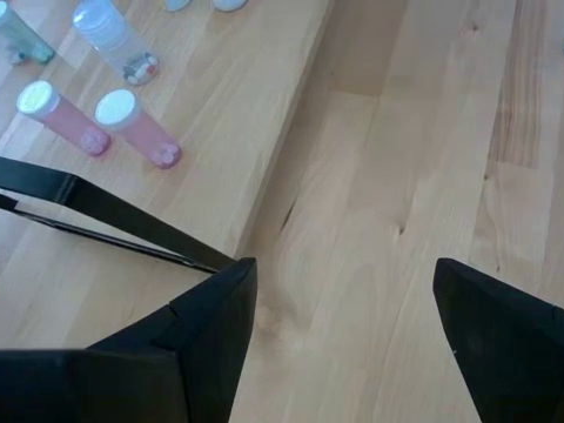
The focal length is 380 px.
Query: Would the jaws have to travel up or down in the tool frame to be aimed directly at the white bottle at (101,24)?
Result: Up
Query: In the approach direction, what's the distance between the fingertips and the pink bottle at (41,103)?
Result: About 16.2 cm
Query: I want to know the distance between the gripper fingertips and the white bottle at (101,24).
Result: About 27.9 cm
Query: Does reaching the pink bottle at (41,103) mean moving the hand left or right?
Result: Left
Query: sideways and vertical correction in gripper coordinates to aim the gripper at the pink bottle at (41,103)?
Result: Left 18.9 cm and up 4.0 cm
